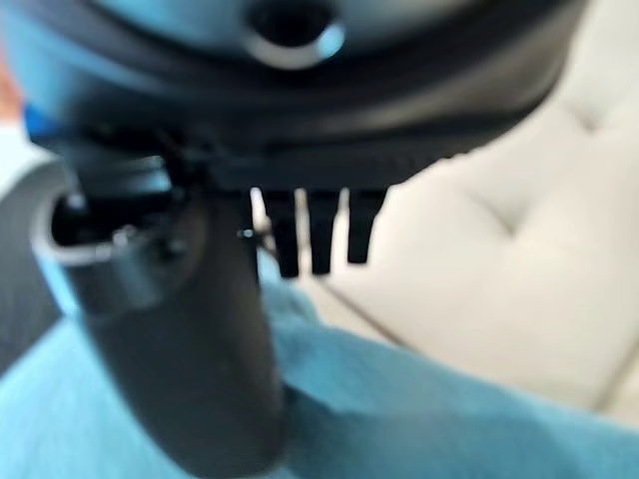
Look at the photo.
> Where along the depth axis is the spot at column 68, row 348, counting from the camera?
0.130 metres.
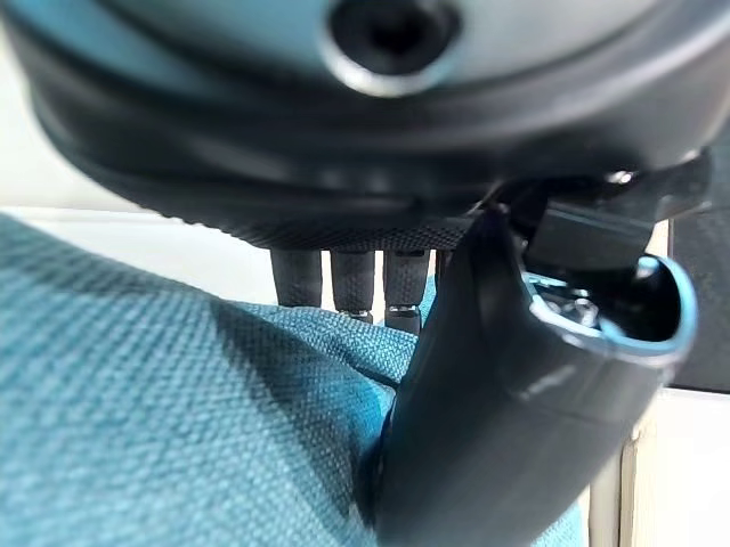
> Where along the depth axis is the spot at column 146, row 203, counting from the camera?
0.068 metres.
